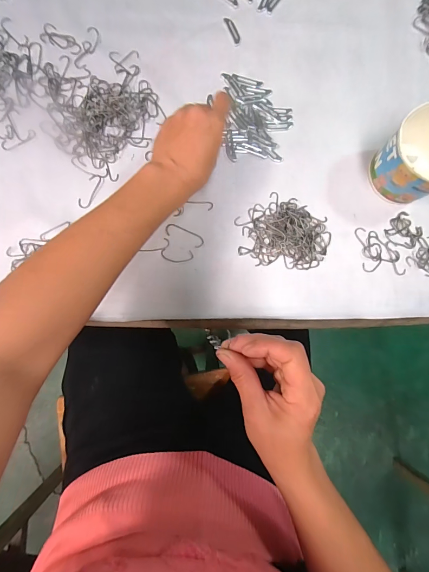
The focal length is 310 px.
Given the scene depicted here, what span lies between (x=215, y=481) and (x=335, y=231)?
0.31 m

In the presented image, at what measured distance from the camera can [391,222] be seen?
38.9 centimetres

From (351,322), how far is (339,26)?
1.311 feet

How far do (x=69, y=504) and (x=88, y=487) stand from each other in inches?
1.38

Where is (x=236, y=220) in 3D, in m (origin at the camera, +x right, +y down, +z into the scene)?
(0.027, -0.081, 0.378)

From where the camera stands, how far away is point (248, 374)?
246 millimetres

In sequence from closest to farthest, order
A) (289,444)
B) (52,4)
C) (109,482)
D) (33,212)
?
(289,444), (109,482), (33,212), (52,4)

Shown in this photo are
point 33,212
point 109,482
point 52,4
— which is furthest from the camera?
point 52,4

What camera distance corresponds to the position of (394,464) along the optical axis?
1.09 meters

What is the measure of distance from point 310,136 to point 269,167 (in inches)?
2.73

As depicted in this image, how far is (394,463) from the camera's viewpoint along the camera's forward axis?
42.79 inches

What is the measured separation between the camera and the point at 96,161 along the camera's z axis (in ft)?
1.23

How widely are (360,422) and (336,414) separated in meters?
0.09

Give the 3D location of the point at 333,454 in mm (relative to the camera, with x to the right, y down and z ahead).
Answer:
(424, 597, 1086)

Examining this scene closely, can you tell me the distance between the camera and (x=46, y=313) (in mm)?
221

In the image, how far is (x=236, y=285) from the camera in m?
0.37

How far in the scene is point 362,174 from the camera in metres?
0.39

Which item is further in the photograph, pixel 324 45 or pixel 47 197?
pixel 324 45

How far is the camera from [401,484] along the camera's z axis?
1.08 metres

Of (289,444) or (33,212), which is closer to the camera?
(289,444)

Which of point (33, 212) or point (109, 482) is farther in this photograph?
point (33, 212)

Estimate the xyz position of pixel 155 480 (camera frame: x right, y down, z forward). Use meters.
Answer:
(-0.059, 0.193, 0.304)

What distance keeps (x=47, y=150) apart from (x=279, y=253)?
0.31 m
